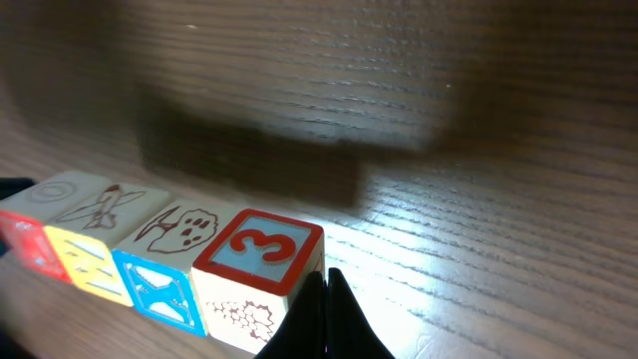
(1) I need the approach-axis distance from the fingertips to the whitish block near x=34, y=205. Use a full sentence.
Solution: Ignoring sideways offset, the whitish block near x=34, y=205 is ahead of the fingertips along the gripper's axis by 3.7 centimetres.
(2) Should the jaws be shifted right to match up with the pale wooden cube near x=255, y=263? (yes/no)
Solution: no
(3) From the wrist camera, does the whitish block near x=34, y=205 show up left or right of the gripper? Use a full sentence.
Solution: Relative to my fingers, the whitish block near x=34, y=205 is on my left.
